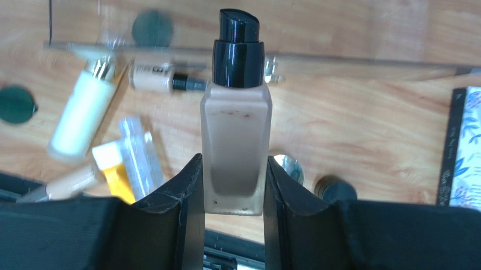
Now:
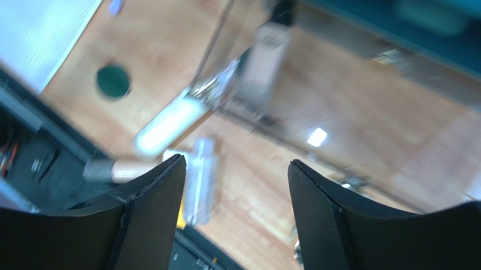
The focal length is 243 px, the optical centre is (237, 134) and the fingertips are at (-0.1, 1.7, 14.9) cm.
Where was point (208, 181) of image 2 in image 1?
[147, 158]
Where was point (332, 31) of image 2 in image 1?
out of view
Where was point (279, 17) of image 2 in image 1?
out of view
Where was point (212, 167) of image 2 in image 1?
[145, 144]
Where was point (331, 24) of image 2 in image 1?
out of view
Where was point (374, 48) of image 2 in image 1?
out of view
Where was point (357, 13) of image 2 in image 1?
out of view
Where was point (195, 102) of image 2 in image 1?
[96, 82]
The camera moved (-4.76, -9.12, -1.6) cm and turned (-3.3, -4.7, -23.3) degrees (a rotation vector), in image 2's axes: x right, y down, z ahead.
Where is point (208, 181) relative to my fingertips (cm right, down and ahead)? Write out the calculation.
Same point in image 1: (147, 158)
Lens distortion: small
With the camera's turn undone = (147, 158) rotated by (3.3, 4.7, 23.3) degrees = (169, 111)
Parallax in y = 111 − 181 = -70 px
Pixels from centre = 111 − 134 = -23 px
Depth = (focal length × move down − pixels from centre × move ahead) / parallax = (243 × (-9.12) − (-23) × (-1.6)) / (-70) = (-2216.16 − 36.8) / (-70) = -2252.96 / (-70) = 32.2 cm
Right of the camera = (x − centre x) × depth / focal length = (208 − 237) × 32.2 / 243 = -3.8 cm
Down from the camera = (y − centre y) × depth / focal length = (181 − 134) × 32.2 / 243 = 6.2 cm
From the fingertips = (right, down, depth) − fingertips = (-3.8, 6.2, 32.2) − (-0.1, 1.7, 14.9) = (-3.7, 4.5, 17.3) cm
Is that point where the fingertips would close? no
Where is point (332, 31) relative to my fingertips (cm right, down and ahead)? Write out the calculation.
Same point in image 1: out of view, so can't triangulate
Depth by eye ≈ 31.0 cm
Right of the camera ≈ 12.3 cm
Down from the camera ≈ -13.2 cm
From the fingertips = (right, down, depth) − fingertips = (12.3, -13.2, 31.0) − (-0.1, 1.7, 14.9) = (12.4, -14.9, 16.1) cm
Is that point where the fingertips would close? no
